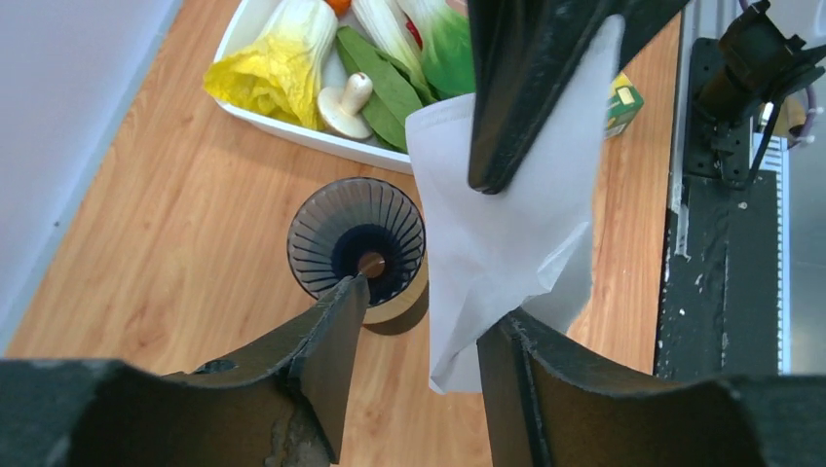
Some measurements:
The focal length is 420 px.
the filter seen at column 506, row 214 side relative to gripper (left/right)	Right.
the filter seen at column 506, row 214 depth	11.4 cm.
